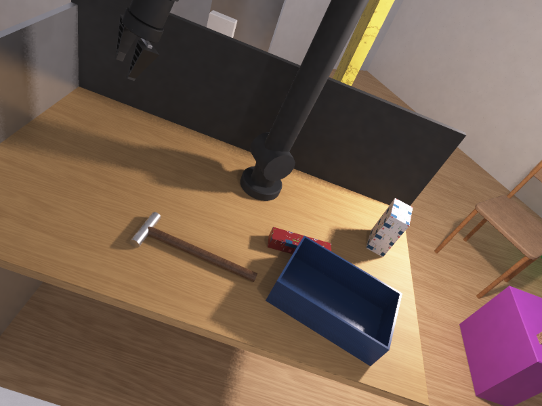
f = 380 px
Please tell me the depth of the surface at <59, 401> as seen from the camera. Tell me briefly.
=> Estimated at 1361 mm.
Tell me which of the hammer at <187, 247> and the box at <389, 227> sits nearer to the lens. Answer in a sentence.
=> The hammer is closer.
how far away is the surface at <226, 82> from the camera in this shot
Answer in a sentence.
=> It's about 1237 mm away.
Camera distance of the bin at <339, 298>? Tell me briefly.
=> 1039 mm.
